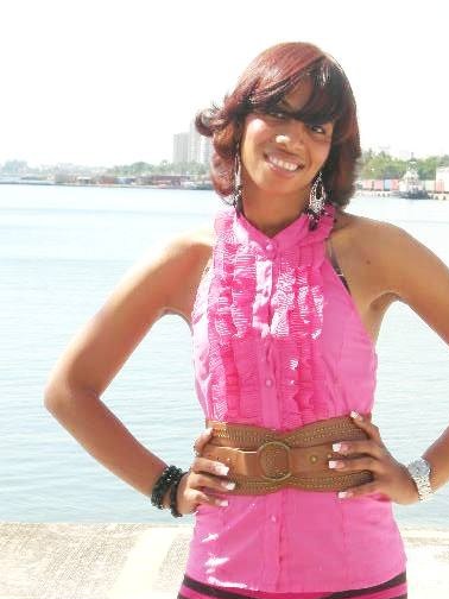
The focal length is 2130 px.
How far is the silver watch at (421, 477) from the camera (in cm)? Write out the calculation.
Edge pixels: (411, 461), (426, 500)
Actual span ≈ 6.6 cm
Span in pixels = √((426 − 411)² + (500 − 461)²) = 42 px
Distance = focal length × actual span ÷ span in pixels = 2130 × 6.6 ÷ 42 = 334.7 cm
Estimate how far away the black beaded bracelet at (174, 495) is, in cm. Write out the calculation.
Edge pixels: (179, 467), (174, 518)
Actual span ≈ 8.0 cm
Span in pixels = √((179 − 174)² + (518 − 467)²) = 51 px
Distance = focal length × actual span ÷ span in pixels = 2130 × 8.0 ÷ 51 = 334.1 cm
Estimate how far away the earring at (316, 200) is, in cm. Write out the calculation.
Edge pixels: (321, 172), (312, 229)
Actual span ≈ 9.0 cm
Span in pixels = √((321 − 312)² + (229 − 172)²) = 58 px
Distance = focal length × actual span ÷ span in pixels = 2130 × 9.0 ÷ 58 = 330.5 cm
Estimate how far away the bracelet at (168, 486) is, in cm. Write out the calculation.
Edge pixels: (177, 466), (153, 506)
Actual span ≈ 7.3 cm
Span in pixels = √((177 − 153)² + (506 − 466)²) = 47 px
Distance = focal length × actual span ÷ span in pixels = 2130 × 7.3 ÷ 47 = 330.8 cm
